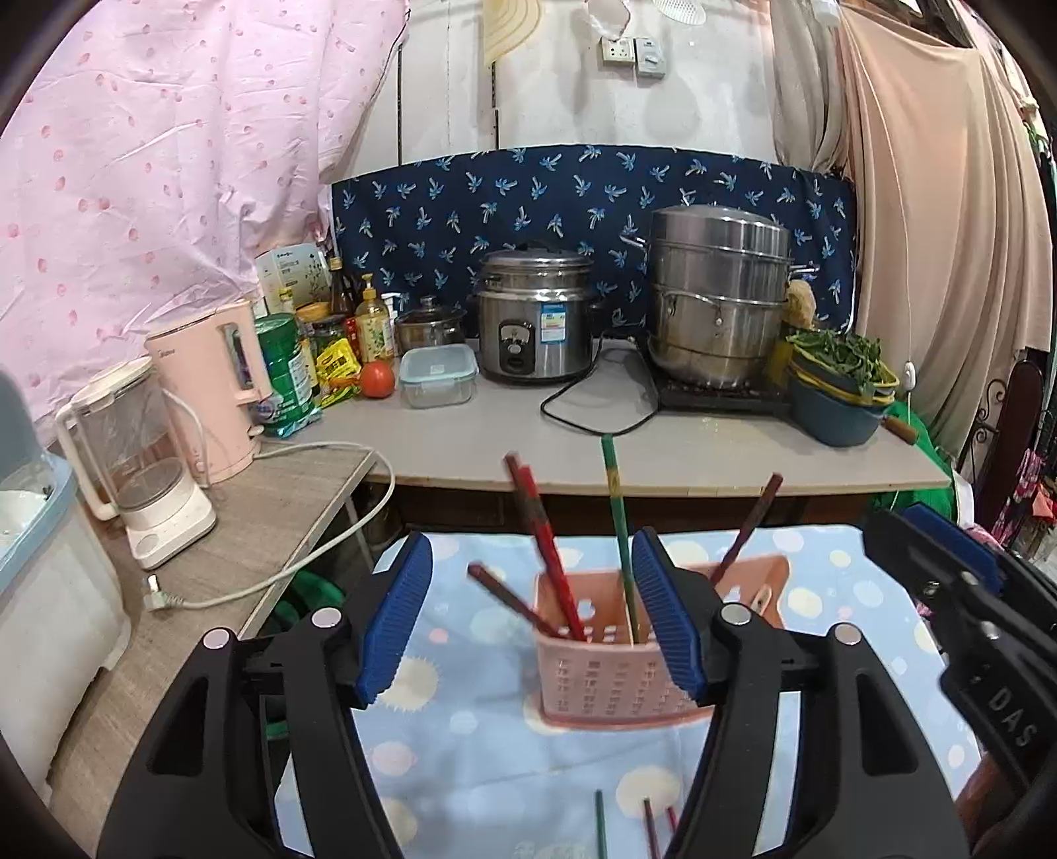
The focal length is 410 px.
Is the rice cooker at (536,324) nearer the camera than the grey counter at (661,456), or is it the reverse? Looks like the grey counter.
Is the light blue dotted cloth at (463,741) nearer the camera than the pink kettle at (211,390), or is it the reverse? Looks like the light blue dotted cloth.
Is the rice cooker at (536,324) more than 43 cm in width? no
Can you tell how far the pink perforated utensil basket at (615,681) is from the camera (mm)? I'd estimate 233 mm.
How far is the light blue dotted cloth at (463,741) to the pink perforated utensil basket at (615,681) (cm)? That's roughly 15.3 cm.
